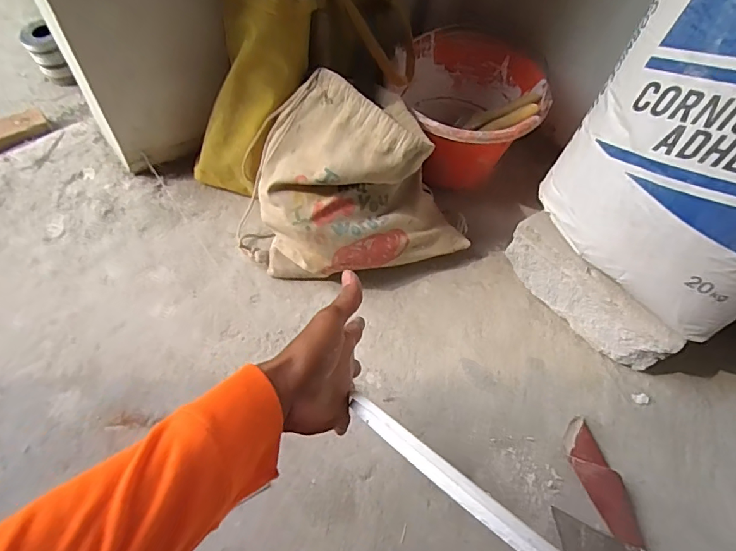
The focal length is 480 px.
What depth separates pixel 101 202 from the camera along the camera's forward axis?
2.474 ft

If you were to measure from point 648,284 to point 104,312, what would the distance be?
0.691m

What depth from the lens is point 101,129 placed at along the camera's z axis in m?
0.814

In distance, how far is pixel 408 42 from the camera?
29.14 inches

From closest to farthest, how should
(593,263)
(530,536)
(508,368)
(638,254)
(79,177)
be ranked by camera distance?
(530,536)
(638,254)
(593,263)
(508,368)
(79,177)

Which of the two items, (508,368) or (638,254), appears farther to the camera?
(508,368)

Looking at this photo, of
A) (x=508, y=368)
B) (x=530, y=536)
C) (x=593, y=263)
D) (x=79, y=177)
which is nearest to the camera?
(x=530, y=536)

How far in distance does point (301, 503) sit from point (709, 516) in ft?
1.629

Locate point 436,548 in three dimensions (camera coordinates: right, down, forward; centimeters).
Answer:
(7.7, 30.8, 54.0)

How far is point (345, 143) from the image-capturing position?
1.973 feet

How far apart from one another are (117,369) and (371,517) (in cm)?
36.3

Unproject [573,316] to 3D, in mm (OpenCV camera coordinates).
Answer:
(289, 58, 673)

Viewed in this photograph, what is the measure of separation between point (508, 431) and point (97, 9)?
728 millimetres

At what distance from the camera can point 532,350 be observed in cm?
68.2

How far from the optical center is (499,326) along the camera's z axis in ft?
2.287

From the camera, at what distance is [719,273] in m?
0.487

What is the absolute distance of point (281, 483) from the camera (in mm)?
565

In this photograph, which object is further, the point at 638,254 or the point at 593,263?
the point at 593,263

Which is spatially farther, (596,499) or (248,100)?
(248,100)

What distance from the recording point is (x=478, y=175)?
0.765m

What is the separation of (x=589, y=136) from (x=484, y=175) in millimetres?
232

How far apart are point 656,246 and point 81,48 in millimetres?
714

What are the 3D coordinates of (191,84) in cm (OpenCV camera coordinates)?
(-26.3, -28.6, 71.7)
